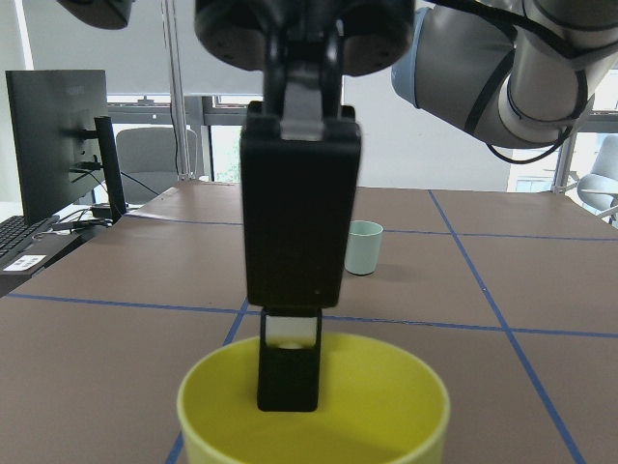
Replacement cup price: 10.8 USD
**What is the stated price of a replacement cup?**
10.8 USD

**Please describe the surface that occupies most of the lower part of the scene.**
A brown tabletop with blue lines

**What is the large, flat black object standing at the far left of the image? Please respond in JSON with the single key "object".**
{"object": "computer monitor"}

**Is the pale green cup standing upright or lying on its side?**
The pale green cup is standing upright.

**Camera-to-point at column 77, row 222 range, in mm? A rough figure will do.**
1226 mm

**Does the camera see the point at column 230, row 222 at a greater distance than the yellow cup at column 319, row 410? Write 1 for yes and 0 for no.**
1

**Which is closer to the camera if you compare the point at column 415, row 301 and the point at column 487, row 240?**
the point at column 415, row 301

**Could you figure out which of the point at column 578, row 364 and the green cup at column 363, row 247 is farther away?**
the green cup at column 363, row 247

